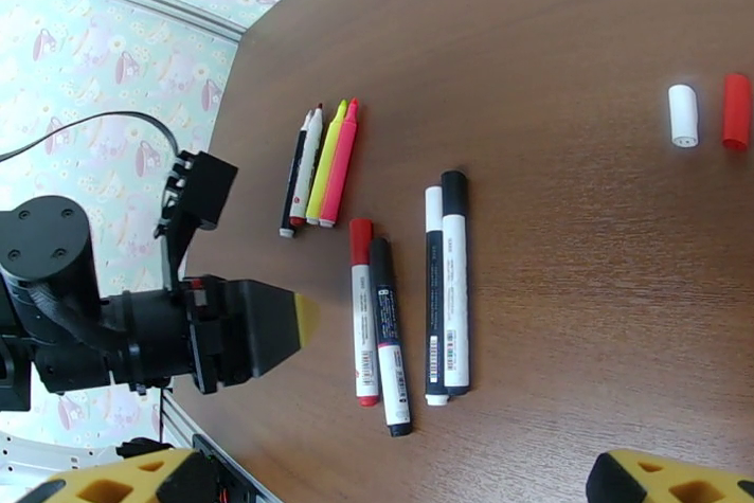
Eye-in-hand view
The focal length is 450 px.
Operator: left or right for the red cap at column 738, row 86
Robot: right
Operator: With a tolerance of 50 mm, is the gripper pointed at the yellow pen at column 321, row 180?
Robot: No
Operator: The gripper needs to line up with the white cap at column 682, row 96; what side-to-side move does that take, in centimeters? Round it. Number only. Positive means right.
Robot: 14
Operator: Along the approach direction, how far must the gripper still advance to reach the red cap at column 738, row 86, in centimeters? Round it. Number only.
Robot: 13
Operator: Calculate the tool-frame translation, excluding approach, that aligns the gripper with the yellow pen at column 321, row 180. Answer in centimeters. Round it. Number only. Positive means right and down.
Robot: [-9, 4]
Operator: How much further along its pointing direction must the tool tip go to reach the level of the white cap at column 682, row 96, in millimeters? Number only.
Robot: 147
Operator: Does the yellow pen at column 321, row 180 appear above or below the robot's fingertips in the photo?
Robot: Above
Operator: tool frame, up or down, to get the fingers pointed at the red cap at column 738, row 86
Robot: up
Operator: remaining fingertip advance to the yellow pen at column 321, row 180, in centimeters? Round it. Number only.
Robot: 33
